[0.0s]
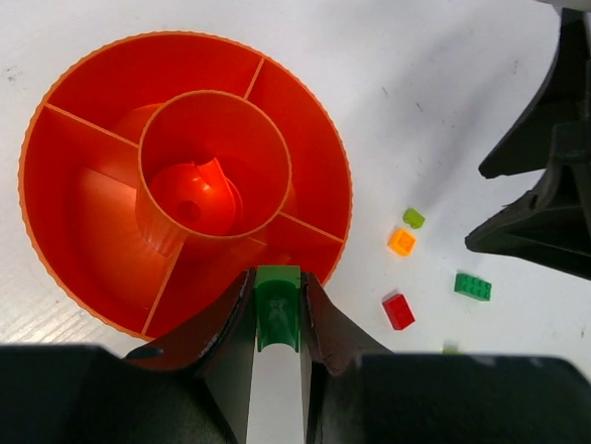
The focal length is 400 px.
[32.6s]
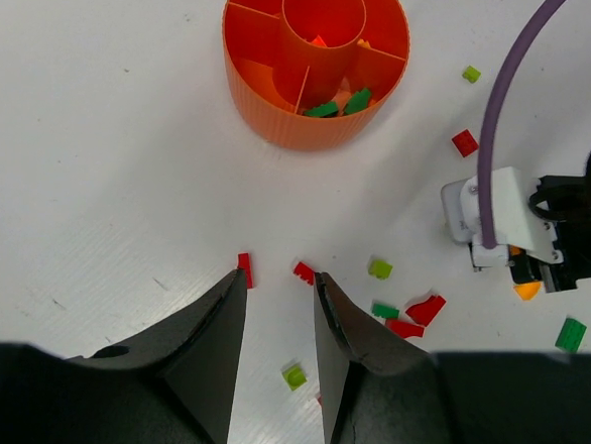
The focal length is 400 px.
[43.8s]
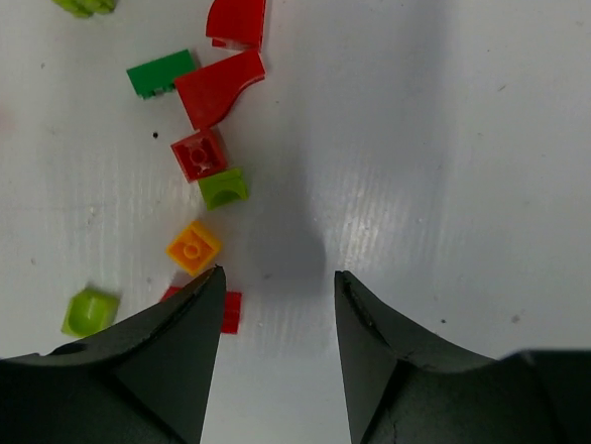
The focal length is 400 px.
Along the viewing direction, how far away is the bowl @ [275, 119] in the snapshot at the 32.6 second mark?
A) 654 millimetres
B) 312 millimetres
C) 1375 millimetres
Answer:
B
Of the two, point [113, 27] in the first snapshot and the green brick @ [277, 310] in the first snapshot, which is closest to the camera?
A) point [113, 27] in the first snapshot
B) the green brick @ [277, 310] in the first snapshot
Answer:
B
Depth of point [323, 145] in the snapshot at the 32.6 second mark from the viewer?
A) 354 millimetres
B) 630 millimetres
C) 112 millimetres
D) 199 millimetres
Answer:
A
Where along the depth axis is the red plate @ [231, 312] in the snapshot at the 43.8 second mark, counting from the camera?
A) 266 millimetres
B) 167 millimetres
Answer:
B
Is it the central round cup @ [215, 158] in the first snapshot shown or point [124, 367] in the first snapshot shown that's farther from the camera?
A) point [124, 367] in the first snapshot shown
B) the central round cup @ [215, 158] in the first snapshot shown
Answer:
B
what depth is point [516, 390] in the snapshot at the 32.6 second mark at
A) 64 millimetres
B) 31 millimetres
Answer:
B
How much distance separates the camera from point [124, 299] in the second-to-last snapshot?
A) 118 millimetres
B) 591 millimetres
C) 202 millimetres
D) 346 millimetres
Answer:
D
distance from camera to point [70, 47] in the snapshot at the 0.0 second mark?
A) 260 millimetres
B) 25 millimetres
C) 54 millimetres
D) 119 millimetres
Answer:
A
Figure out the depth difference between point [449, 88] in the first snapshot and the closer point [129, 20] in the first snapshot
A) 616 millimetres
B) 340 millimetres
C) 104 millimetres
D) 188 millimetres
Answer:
C
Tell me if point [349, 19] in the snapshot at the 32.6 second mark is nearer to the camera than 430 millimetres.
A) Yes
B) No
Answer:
A
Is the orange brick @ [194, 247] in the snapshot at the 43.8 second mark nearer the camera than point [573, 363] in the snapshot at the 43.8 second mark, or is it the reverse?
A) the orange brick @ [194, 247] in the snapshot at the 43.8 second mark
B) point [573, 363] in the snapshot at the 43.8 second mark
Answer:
B
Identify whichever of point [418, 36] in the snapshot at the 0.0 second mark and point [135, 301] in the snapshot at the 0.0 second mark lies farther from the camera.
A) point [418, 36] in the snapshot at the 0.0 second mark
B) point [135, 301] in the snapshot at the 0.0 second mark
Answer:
A
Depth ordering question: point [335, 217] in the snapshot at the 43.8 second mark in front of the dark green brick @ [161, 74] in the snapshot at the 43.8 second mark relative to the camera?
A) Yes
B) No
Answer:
B
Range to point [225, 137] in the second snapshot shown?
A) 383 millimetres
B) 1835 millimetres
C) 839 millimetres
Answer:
A
